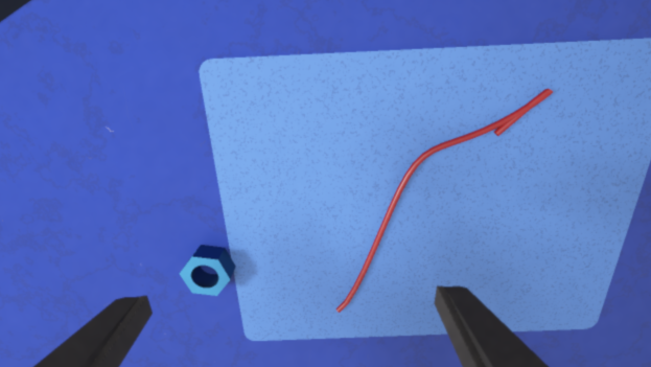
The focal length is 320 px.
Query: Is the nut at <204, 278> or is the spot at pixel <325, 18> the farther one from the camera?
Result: the nut at <204, 278>
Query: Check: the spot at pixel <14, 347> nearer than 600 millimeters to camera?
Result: yes
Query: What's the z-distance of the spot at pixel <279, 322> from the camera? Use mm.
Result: approximately 327 millimeters
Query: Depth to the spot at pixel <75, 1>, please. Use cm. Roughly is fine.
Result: approximately 23 centimeters
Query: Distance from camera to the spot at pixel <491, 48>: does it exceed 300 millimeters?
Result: no
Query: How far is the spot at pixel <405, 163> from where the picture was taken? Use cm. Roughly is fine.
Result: approximately 27 centimeters
